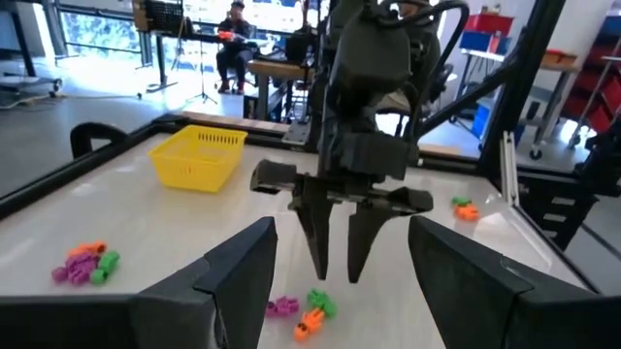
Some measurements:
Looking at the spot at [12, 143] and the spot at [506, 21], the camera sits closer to the spot at [12, 143].
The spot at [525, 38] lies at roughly 0.55 m from the camera.
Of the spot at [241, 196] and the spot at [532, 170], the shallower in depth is the spot at [241, 196].
